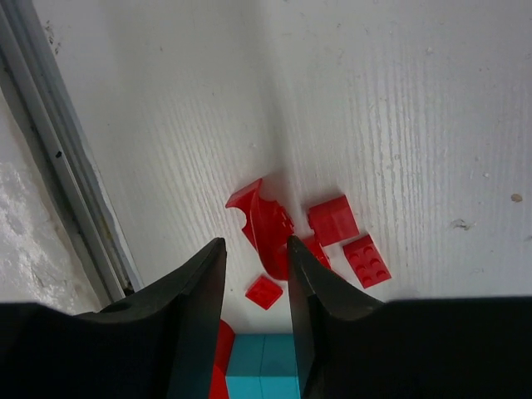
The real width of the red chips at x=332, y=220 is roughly 21 millimetres.
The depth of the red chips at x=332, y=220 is 157 millimetres.
